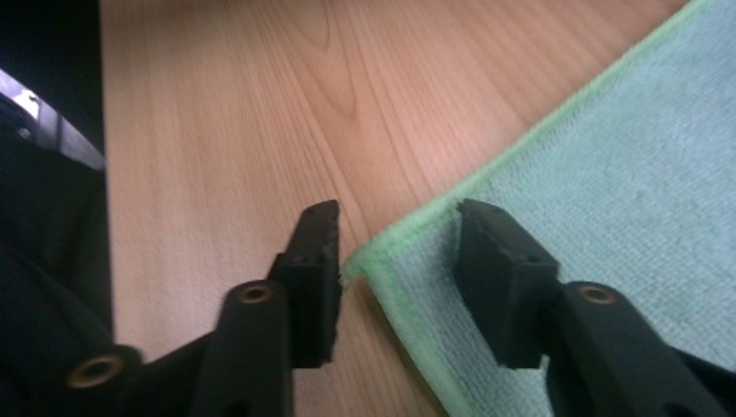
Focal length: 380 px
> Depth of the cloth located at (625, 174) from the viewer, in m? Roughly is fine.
about 0.12m
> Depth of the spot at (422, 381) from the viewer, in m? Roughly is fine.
about 0.09m
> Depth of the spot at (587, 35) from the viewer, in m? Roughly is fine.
about 0.15m
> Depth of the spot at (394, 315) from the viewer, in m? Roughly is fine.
about 0.10m
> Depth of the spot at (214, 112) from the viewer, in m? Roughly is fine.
about 0.16m
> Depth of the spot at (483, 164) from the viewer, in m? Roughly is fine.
about 0.13m
